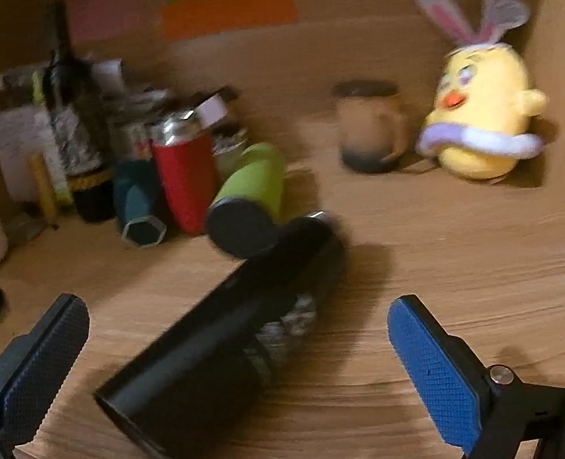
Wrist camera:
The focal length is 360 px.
[INFO] pixel of the yellow plush chick: column 482, row 117
[INFO] the green cup at column 248, row 196 camera depth: 29.8 centimetres.
[INFO] dist the spot at column 68, row 162 to the spot at column 100, row 179: 4.6 centimetres.
[INFO] viewer distance to the spot at column 308, row 392: 19.5 centimetres.
[INFO] tall black cup in view: Yep.
[INFO] brown mug (x, y): column 370, row 128
